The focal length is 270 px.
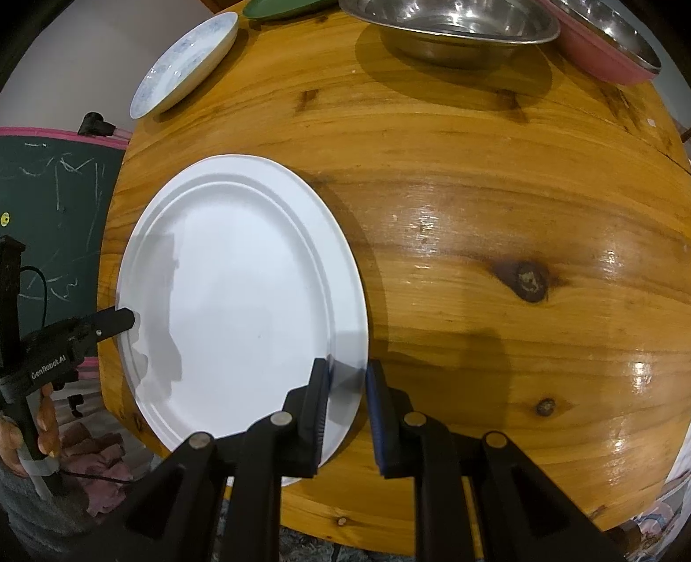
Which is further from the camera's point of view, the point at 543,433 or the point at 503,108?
the point at 503,108

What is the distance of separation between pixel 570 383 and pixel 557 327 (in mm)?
35

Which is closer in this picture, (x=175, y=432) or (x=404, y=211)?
(x=404, y=211)

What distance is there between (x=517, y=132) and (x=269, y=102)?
177 millimetres

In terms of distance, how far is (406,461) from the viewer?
2.49 inches

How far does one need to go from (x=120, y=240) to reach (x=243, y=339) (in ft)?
0.701

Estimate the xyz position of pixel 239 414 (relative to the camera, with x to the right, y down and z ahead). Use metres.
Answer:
(-0.071, 0.088, 0.153)

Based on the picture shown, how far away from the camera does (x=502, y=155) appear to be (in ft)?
0.402

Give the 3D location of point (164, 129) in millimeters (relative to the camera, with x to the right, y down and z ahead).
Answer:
(-201, -173, 216)

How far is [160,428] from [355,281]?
0.662ft

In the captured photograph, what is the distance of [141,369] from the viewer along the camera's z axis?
0.175 m

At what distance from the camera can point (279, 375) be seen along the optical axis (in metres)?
0.147

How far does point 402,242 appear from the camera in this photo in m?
0.135

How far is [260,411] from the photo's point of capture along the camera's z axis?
0.149 meters

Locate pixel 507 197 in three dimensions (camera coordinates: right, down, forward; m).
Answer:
(0.086, -0.046, 0.121)

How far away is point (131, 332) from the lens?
0.595ft

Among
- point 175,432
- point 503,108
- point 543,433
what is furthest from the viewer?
point 175,432

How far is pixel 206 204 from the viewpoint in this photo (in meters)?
0.164

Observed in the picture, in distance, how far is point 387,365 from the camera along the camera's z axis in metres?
0.132

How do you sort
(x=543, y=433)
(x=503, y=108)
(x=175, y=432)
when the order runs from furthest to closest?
(x=175, y=432) → (x=503, y=108) → (x=543, y=433)

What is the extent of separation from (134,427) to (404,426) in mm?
308

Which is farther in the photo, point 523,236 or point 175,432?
point 175,432

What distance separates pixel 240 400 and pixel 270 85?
9.52 inches
